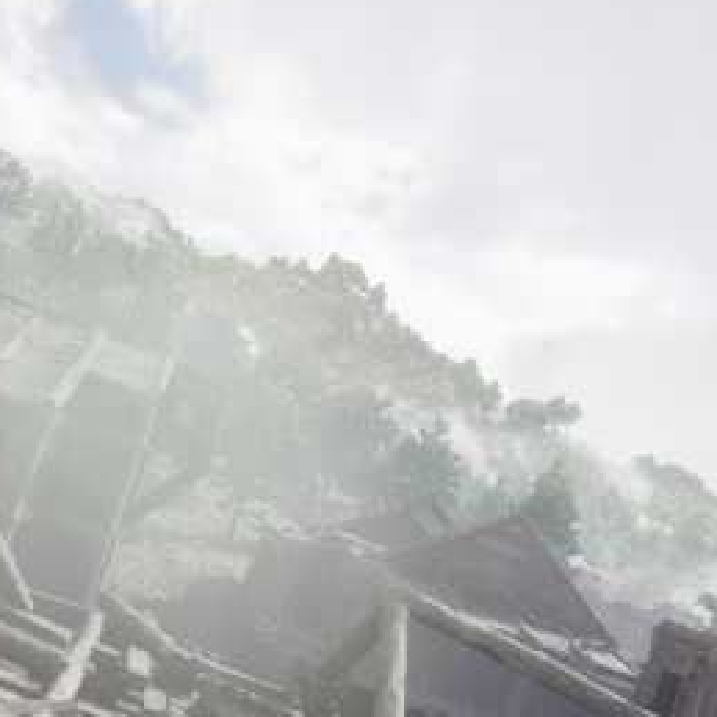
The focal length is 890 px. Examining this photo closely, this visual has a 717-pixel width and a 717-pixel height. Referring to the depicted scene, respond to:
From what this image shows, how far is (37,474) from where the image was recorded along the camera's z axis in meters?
24.9

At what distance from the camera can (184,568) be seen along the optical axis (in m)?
39.8

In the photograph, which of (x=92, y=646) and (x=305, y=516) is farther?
(x=305, y=516)

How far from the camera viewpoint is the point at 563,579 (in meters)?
31.2

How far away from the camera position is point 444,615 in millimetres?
15957

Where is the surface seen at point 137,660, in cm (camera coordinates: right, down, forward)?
(-410, 549, 1593)

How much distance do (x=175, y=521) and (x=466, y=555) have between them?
22385 mm

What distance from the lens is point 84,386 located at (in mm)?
28238

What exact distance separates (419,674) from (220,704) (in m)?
16.7

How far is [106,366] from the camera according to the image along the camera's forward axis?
26.8 meters

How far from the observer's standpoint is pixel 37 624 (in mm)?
16207

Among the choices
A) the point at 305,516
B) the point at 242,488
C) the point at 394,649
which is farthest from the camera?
the point at 305,516

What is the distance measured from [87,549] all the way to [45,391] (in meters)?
6.51

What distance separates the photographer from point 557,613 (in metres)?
31.0

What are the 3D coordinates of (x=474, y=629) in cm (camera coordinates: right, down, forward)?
(187, 468, 1599)

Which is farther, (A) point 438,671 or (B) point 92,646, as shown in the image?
(A) point 438,671

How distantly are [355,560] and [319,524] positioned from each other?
1001 centimetres

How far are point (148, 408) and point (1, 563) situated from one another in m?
10.8

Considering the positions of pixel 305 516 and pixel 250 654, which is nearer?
pixel 250 654

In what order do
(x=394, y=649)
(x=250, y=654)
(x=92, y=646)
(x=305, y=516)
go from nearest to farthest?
(x=394, y=649), (x=92, y=646), (x=250, y=654), (x=305, y=516)

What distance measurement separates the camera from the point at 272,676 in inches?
1021

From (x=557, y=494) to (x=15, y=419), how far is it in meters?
32.8

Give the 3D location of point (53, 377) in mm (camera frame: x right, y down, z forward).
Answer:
(-8944, 591, 24803)
